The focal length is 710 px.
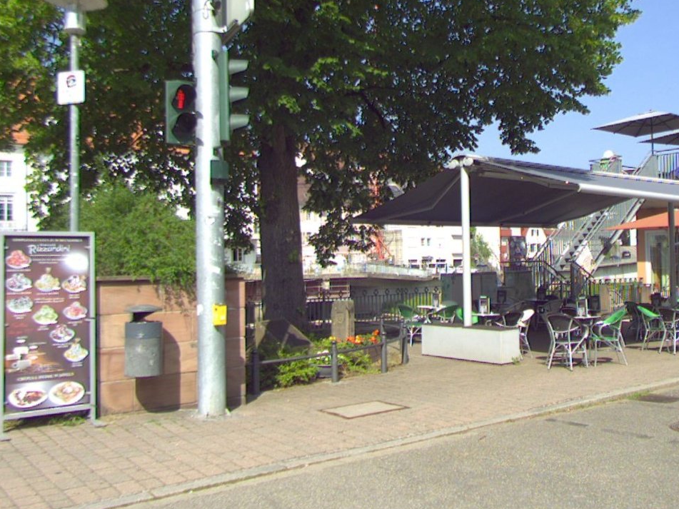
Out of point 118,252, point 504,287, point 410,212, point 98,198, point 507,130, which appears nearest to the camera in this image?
point 118,252

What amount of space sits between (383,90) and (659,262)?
13.6 m

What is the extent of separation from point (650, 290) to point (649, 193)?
8.99 meters

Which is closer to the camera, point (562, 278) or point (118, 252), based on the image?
point (118, 252)

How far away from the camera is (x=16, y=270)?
6609 millimetres

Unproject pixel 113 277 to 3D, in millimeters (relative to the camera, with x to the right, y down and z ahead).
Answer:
(-2148, 211, 7044)

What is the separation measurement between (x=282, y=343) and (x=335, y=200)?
5.52 m

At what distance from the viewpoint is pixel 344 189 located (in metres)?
18.0

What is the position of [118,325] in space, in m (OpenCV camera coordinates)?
(-2.12, 0.66, 7.09)

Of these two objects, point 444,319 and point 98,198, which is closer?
point 98,198

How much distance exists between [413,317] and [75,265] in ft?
29.6

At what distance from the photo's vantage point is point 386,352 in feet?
38.7

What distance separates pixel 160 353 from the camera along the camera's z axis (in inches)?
288

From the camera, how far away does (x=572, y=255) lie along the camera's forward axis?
62.1 ft

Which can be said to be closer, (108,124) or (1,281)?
(1,281)

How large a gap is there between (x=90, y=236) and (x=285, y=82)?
511 cm

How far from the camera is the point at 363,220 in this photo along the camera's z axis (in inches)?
587

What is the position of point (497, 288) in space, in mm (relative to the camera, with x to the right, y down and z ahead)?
(3924, 800, 17266)

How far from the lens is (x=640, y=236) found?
23.5 m

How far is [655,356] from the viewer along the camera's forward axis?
11331 mm

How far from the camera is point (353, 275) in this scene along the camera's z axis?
221ft

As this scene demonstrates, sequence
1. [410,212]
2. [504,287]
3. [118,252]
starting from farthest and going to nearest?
[504,287], [410,212], [118,252]

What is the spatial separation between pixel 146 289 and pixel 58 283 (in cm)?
82
